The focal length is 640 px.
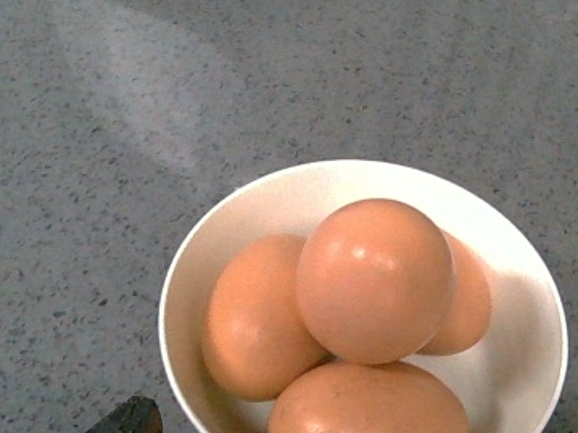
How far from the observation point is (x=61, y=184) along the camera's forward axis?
0.279 metres

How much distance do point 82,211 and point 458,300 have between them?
6.15 inches

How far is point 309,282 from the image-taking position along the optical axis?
0.165 meters

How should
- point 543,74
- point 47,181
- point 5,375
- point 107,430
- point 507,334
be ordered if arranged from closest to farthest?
point 107,430
point 507,334
point 5,375
point 47,181
point 543,74

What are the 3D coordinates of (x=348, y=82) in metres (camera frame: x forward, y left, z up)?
(0.331, -0.031, 0.067)

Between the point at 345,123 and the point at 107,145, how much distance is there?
109 millimetres

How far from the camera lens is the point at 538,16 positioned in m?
0.380

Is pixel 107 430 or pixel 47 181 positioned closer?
pixel 107 430

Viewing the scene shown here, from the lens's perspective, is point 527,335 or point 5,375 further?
point 5,375

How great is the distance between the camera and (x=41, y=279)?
24.7 cm

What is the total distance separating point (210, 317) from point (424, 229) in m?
0.074

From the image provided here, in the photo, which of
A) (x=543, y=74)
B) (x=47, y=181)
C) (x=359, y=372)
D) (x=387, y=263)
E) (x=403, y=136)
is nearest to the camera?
(x=387, y=263)

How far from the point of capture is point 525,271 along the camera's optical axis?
0.198 metres

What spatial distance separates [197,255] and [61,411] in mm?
70

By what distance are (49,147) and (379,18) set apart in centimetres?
19.2

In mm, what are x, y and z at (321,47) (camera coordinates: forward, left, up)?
(349, -18, 89)

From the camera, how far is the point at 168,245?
258 millimetres

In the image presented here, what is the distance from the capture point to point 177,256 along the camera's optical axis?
0.197m

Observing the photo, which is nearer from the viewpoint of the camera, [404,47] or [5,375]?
[5,375]

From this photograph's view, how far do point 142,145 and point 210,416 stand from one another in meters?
0.155

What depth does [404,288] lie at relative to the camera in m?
0.154

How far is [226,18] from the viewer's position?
0.364 meters

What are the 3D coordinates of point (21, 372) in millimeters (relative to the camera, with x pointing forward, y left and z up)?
(222, 90, -53)
